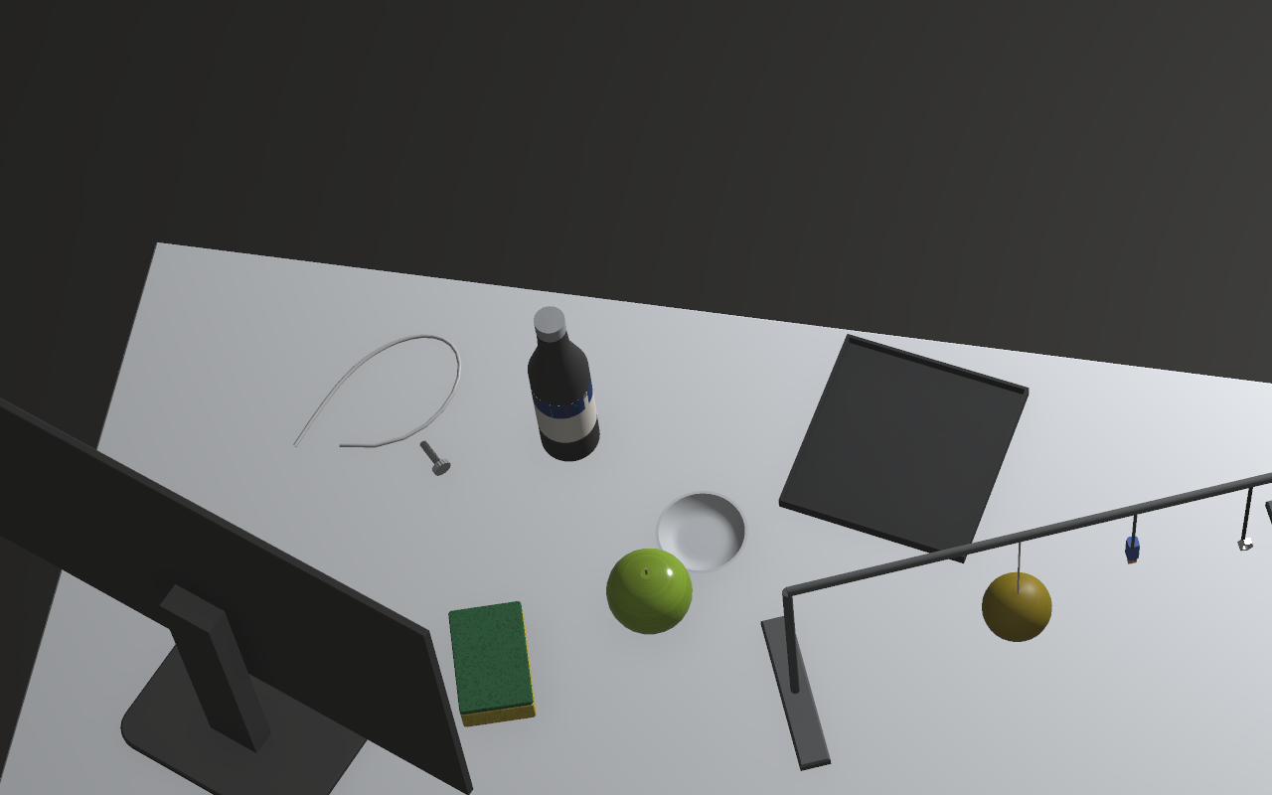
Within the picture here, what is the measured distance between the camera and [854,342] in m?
3.78

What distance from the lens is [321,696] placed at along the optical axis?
11.240 ft

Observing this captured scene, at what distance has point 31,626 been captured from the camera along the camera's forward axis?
471.9cm

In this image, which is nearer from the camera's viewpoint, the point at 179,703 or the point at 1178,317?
the point at 179,703

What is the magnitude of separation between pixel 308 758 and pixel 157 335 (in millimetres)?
518

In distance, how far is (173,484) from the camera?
3.77 meters

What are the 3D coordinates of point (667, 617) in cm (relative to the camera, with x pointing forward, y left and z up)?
(359.5, -3.0, -21.2)

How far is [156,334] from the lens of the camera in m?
3.85

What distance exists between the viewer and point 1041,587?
139.08 inches

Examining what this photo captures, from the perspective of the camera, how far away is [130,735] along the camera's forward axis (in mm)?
3621

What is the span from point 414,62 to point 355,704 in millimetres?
1864

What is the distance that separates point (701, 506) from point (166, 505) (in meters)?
0.67

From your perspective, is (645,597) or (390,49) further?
(390,49)

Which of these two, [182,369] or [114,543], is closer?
[114,543]

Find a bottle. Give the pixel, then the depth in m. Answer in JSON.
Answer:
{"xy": [561, 391], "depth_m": 3.622}

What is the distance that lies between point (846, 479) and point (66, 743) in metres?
0.81

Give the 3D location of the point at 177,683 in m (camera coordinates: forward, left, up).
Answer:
(3.645, 0.448, -0.279)

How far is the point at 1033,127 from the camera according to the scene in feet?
16.32
